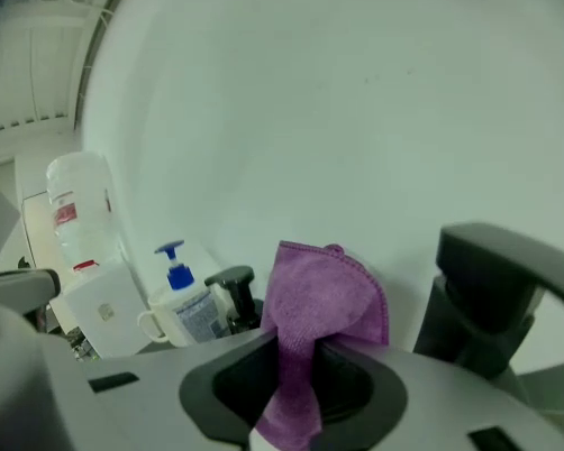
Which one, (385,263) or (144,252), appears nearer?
(385,263)

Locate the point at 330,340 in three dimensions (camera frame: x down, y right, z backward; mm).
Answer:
(60, 25, -74)

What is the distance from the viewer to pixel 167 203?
0.847ft

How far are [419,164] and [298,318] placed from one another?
0.408ft

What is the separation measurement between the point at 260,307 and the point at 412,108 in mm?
210

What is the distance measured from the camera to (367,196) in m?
0.11

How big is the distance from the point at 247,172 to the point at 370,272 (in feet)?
0.47

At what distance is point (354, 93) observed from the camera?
0.10 meters

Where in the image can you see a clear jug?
(78,208)

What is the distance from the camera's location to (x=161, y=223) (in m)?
0.29

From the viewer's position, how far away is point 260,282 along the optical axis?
18.8 cm

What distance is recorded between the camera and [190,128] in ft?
0.62

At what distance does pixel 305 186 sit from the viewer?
0.14m

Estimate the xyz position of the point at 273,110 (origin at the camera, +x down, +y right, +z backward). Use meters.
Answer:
(-0.098, -0.008, -0.132)

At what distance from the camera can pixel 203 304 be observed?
0.19 meters

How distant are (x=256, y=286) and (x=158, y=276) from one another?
365mm

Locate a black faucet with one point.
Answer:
(489, 285)

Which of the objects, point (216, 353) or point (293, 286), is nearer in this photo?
point (216, 353)

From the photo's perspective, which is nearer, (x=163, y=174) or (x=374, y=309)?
(x=374, y=309)
